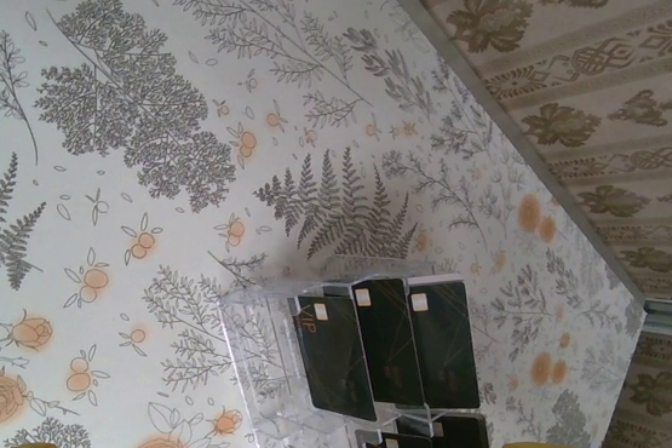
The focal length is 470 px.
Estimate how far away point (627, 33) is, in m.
0.357
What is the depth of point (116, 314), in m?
0.283
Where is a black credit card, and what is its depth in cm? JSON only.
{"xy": [326, 321], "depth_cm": 30.4}
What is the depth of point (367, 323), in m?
0.296
